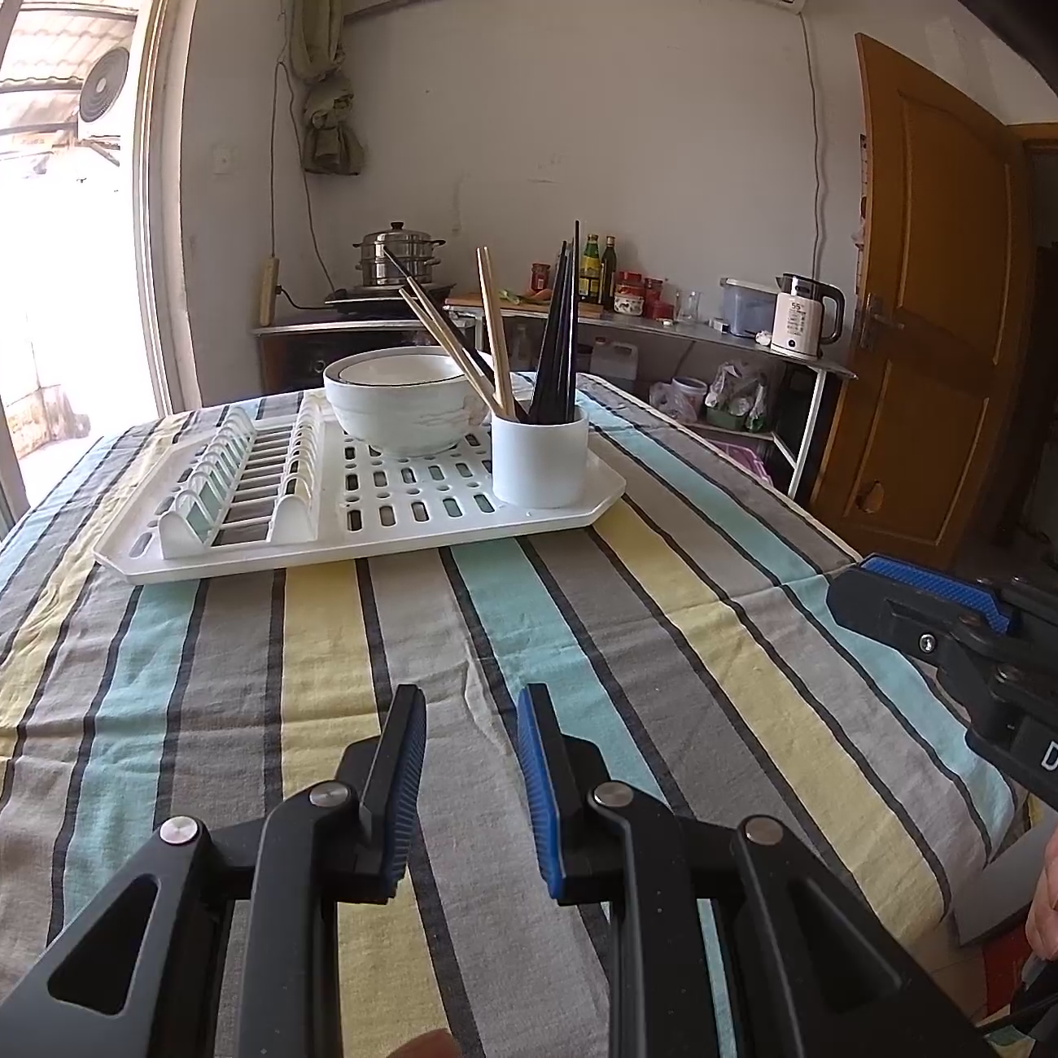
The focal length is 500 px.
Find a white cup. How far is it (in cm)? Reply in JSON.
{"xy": [538, 465], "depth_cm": 32.2}
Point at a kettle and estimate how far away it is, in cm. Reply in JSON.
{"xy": [800, 303], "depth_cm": 99.4}
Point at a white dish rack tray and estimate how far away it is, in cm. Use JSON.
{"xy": [248, 494], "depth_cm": 37.2}
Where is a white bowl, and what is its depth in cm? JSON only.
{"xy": [407, 402], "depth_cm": 36.1}
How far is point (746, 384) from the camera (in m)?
1.410
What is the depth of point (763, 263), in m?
1.278
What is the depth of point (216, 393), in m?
1.323
